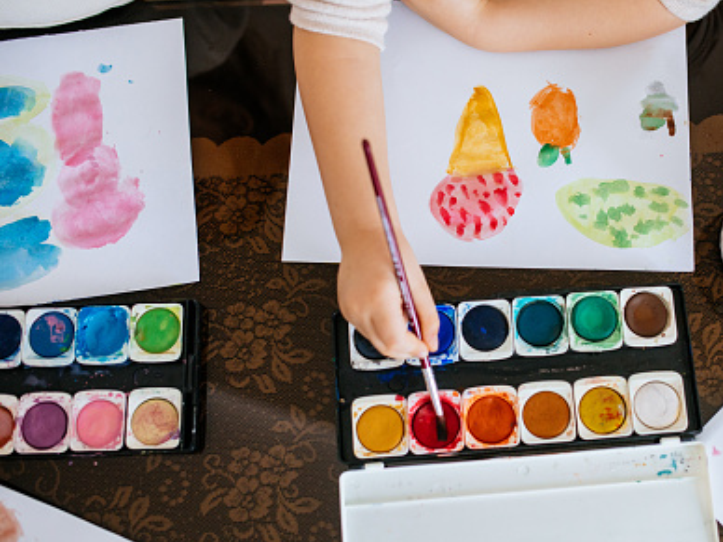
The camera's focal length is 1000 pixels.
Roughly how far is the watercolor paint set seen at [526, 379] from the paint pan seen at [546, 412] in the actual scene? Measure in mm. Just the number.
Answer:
24
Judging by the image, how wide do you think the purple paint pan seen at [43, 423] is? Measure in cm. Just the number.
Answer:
3.6
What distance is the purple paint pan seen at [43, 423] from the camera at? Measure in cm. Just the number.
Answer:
63.1
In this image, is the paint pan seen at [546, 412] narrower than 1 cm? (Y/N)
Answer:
N
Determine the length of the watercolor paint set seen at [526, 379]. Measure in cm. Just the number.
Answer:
22.0
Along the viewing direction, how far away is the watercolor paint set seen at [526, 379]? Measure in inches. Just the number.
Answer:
24.7
